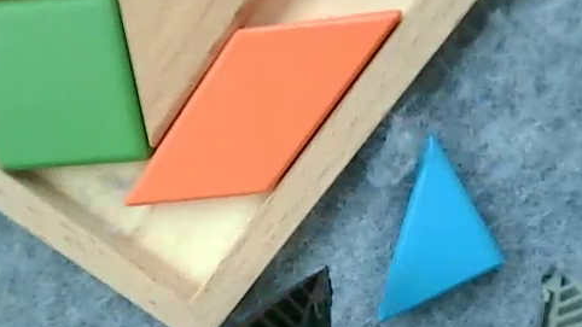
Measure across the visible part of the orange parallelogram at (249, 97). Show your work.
True span ≈ 2.6 cm
Endpoints: (210, 68), (307, 141)
Span in the image = √((307 - 210)² + (141 - 68)²) = 121 px
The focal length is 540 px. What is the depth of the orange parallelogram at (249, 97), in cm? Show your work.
Depth = focal length · true span / span in the image = 540 · 2.6 / 121 = 11.6 cm
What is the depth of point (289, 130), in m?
0.120
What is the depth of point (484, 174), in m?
0.130
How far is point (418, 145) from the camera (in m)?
0.129
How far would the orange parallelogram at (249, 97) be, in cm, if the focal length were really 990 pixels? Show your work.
Depth = focal length · true span / span in the image = 990 · 2.6 / 121 = 21.3 cm
